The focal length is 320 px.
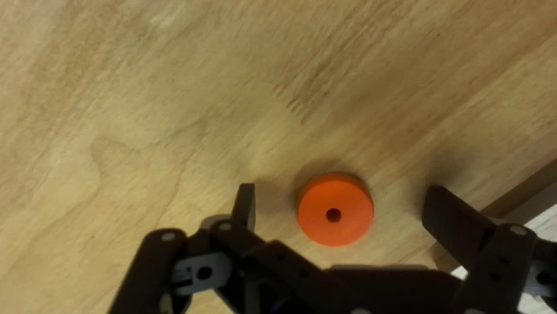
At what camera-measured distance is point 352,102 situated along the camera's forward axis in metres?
0.147

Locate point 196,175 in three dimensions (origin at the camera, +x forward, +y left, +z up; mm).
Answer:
(165, 43, -9)

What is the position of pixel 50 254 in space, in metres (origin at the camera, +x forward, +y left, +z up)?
(0.190, 0.136, -0.057)

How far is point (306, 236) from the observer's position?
0.555 feet

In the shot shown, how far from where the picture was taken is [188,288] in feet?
0.369

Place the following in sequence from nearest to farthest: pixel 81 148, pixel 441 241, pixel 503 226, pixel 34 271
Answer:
1. pixel 503 226
2. pixel 441 241
3. pixel 81 148
4. pixel 34 271

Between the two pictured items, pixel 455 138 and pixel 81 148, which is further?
pixel 81 148

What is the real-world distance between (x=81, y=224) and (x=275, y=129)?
0.409 feet

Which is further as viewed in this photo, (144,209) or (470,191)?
(144,209)

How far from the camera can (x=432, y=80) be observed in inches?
5.54

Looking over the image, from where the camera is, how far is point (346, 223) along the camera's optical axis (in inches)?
6.07

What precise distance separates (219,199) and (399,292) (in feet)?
0.343

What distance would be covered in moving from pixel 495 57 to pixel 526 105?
0.084 feet

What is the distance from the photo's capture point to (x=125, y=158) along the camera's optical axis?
0.546ft

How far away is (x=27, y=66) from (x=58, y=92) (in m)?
0.019

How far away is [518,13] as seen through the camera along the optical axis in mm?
130

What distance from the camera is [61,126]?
16.5 cm
